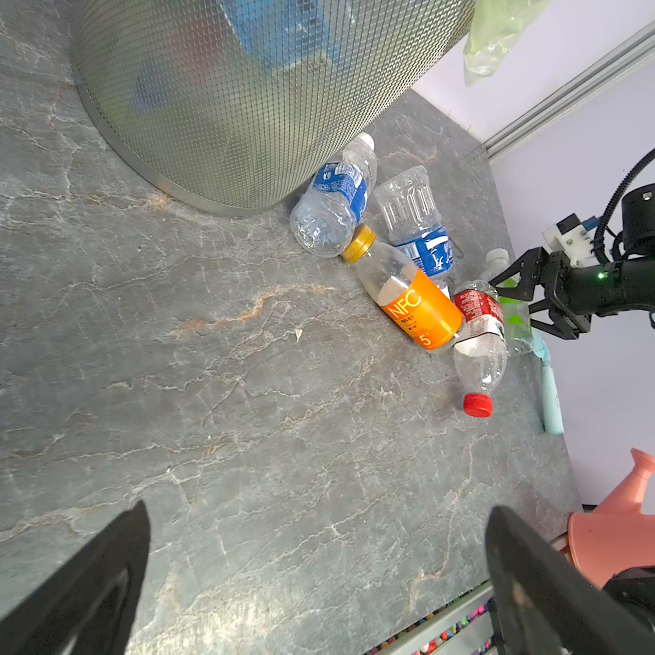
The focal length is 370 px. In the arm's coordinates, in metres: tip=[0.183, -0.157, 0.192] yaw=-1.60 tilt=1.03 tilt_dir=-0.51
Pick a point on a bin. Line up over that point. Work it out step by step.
Bin: pixel (259, 102)
Spot straight below the gripper: (122, 510)
Error right in the image ≈ 0.012 m
Error up in the image ≈ 0.214 m
Image right, in the arm's axes = (cos(yaw), sin(yaw)) = (cos(-1.60), sin(-1.60)) = (-0.029, -1.000)
Image up, in the arm's axes = (-sin(yaw), cos(yaw)) = (1.000, -0.029)
Move = error right × image right + error up × image up = 0.012 × (-0.029, -1.000) + 0.214 × (1.000, -0.029) = (0.214, -0.018) m
Target = tip + move = (0.183, -0.157) + (0.214, -0.018) = (0.397, -0.175) m
Distance to move = √(0.214² + (-0.018)²) = 0.215 m
Lined up to begin with (within 0.02 m)? 0.215 ≥ 0.02, so no
